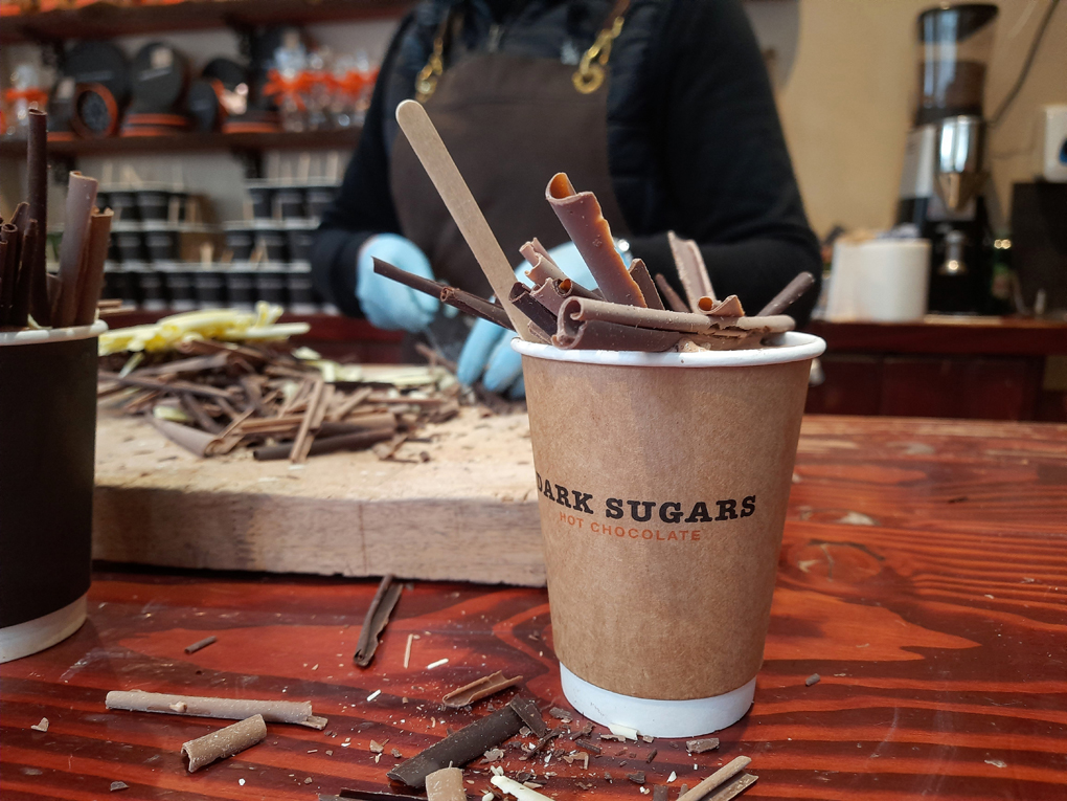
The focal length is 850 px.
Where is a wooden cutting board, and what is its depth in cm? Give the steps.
Location: (326, 505)
Edge pixels: (96, 502), (535, 509)
Apparent size = sqrt((535 - 96)^2 + (509 - 502)^2) = 439 px
Real size: about 18.8 cm
Depth = focal length * real size / apparent size = 850 * 18.8 / 439 = 36.4 cm
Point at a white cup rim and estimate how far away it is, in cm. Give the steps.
Location: (674, 359)
Edge pixels: (512, 346), (824, 349)
Apparent size = sqrt((824 - 512)^2 + (349 - 346)^2) = 312 px
Real size: about 8.3 cm
Depth = focal length * real size / apparent size = 850 * 8.3 / 312 = 22.6 cm
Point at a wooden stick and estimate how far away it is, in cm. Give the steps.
Location: (461, 205)
Edge pixels: (406, 101), (529, 335)
Apparent size = sqrt((529 - 406)^2 + (335 - 101)^2) = 264 px
Real size: about 8.0 cm
Depth = focal length * real size / apparent size = 850 * 8.0 / 264 = 25.8 cm
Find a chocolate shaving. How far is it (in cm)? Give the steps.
Location: (214, 707)
Edge pixels: (106, 698), (325, 719)
Apparent size = sqrt((325 - 106)^2 + (719 - 698)^2) = 220 px
Real size: about 6.8 cm
Depth = focal length * real size / apparent size = 850 * 6.8 / 220 = 26.3 cm
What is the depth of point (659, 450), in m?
0.229
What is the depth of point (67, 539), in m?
0.296
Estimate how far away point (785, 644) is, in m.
0.296
